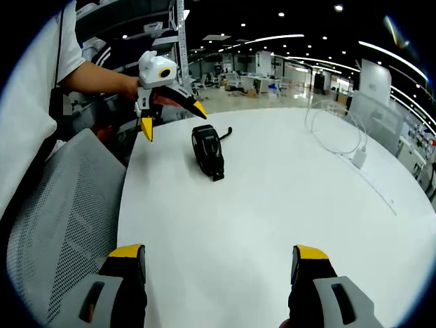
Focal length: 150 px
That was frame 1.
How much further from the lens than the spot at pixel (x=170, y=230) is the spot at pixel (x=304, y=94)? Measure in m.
3.987 meters
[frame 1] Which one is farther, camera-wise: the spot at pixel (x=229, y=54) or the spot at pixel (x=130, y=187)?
the spot at pixel (x=229, y=54)
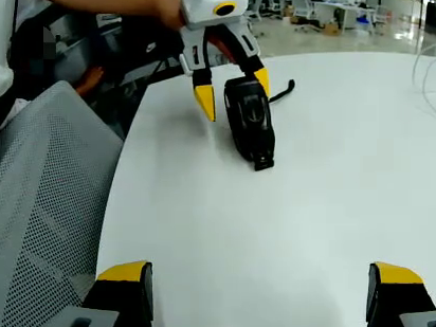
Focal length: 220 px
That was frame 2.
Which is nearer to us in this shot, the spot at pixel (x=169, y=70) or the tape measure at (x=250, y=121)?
the tape measure at (x=250, y=121)
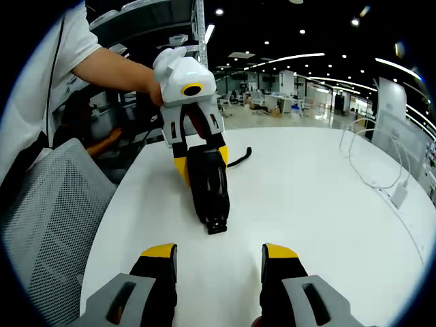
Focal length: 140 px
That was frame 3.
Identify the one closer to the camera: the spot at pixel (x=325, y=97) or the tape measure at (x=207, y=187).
the tape measure at (x=207, y=187)
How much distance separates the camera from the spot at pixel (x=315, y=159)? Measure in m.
0.305 meters
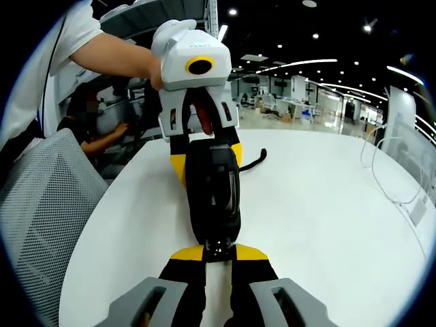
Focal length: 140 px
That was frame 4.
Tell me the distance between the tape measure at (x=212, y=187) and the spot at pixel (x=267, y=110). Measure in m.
4.763 meters
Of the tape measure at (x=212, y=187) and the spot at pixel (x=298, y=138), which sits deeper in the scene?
the spot at pixel (x=298, y=138)
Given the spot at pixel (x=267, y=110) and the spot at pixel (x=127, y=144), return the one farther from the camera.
the spot at pixel (x=267, y=110)
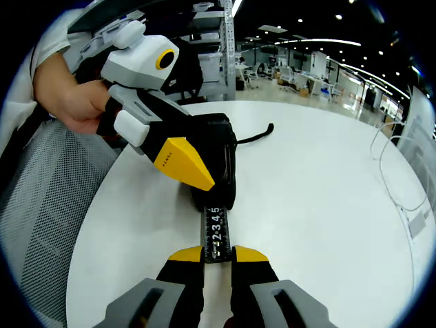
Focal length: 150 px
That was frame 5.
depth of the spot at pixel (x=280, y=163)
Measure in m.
0.210 meters
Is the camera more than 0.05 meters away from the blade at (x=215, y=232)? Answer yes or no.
yes
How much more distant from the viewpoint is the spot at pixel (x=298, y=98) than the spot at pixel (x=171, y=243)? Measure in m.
2.822 meters
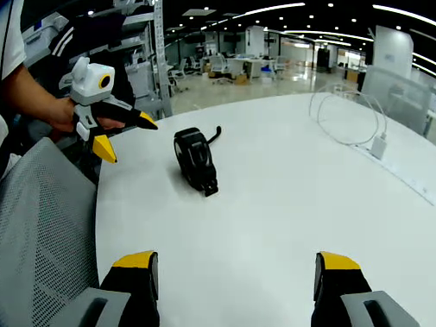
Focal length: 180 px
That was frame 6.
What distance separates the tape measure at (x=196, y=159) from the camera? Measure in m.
0.272 meters
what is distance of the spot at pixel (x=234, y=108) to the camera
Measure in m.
0.605 meters
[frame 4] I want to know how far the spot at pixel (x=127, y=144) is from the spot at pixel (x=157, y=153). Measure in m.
0.801 meters
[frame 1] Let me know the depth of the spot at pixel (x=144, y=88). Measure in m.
0.265 meters
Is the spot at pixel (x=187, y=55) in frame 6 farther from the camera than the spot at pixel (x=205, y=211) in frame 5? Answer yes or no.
yes
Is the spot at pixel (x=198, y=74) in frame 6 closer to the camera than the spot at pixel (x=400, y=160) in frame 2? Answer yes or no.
no
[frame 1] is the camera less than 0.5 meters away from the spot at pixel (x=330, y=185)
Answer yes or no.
yes
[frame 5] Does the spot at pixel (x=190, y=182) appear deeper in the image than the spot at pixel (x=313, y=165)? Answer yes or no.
no
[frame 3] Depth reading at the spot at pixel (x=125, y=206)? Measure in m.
0.211 meters
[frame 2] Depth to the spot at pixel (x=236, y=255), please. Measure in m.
0.184 meters
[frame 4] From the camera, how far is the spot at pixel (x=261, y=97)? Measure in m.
4.531 meters
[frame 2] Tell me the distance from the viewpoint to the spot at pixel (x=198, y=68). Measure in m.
0.272 meters
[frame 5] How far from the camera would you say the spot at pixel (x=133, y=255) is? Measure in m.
0.112 meters
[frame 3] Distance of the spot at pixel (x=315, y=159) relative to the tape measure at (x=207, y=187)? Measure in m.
0.296 meters
